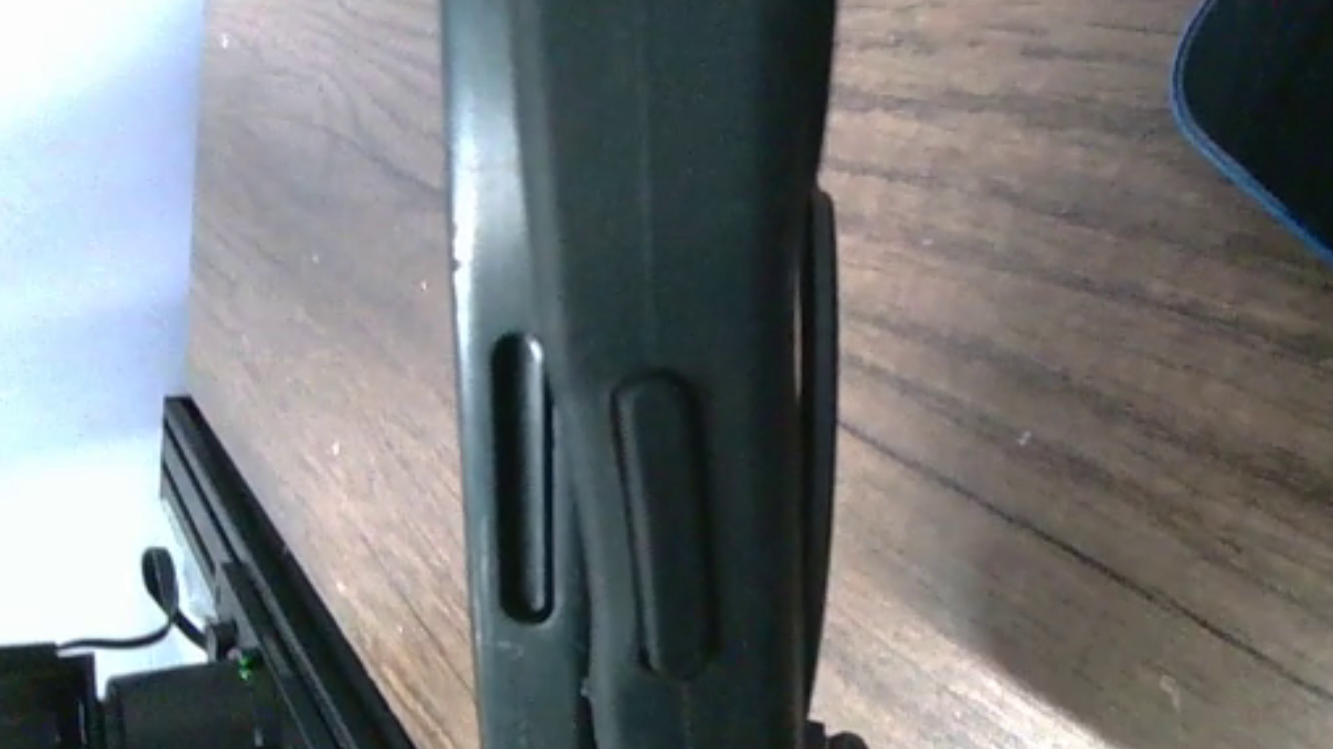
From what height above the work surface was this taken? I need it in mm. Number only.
130
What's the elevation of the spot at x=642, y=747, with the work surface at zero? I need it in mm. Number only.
98
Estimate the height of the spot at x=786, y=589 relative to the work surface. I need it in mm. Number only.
95
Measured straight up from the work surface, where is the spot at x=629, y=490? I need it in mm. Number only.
103
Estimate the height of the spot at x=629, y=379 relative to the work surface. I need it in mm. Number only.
105
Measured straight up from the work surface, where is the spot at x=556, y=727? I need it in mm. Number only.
99
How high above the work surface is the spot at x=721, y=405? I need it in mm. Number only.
101
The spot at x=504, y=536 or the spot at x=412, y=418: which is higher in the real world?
spot at x=504, y=536
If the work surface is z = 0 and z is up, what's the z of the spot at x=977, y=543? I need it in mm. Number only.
0
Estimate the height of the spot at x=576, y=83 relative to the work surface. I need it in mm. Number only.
109
